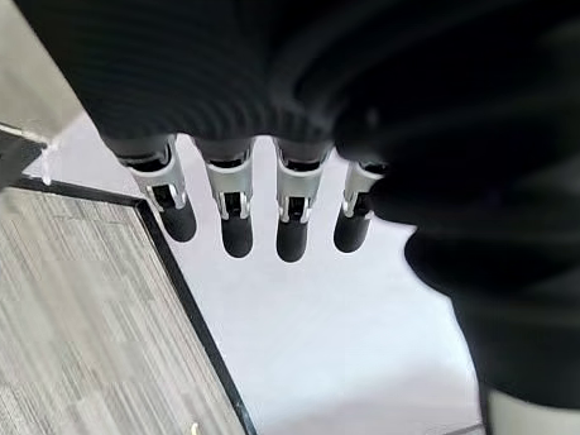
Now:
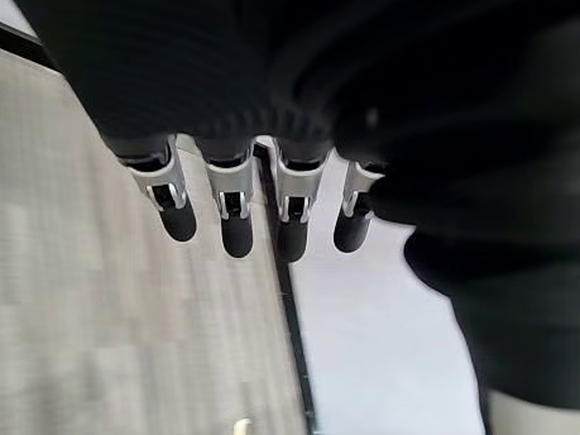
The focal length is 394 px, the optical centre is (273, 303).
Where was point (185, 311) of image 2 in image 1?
[127, 353]
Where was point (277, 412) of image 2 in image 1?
[215, 410]
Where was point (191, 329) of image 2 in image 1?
[136, 365]
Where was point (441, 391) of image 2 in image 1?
[325, 354]
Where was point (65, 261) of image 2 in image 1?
[29, 340]
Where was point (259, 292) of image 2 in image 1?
[175, 321]
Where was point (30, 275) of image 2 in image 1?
[9, 359]
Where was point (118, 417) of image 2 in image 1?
out of view
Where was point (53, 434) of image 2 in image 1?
out of view
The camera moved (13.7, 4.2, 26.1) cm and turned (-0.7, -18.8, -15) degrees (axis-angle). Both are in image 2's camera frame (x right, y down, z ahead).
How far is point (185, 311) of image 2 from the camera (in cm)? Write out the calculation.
Match in image 1: (127, 353)
Lens distortion: small
Without the rotation = (127, 353) rotated by (0.7, 18.8, 15) degrees = (255, 324)
Parallax in x = 255 − 185 = 70 px
Pixels from centre = 255 − 273 = -18 px
Depth = (focal length × move right − pixels from centre × move ahead) / parallax = (394 × 13.7 − (-18) × 26.1) / 70 = (5397.8 − (-469.8)) / 70 = 5867.6 / 70 = 83.8 cm
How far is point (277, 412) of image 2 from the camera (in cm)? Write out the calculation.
Match in image 1: (215, 410)
Lens distortion: small
Without the rotation = (215, 410) rotated by (0.7, 18.8, 15) degrees = (319, 403)
Parallax in x = 319 − 277 = 42 px
Pixels from centre = 319 − 273 = 46 px
Depth = (focal length × move right − pixels from centre × move ahead) / parallax = (394 × 13.7 − 46 × 26.1) / 42 = (5397.8 − 1200.6) / 42 = 4197.2 / 42 = 99.9 cm
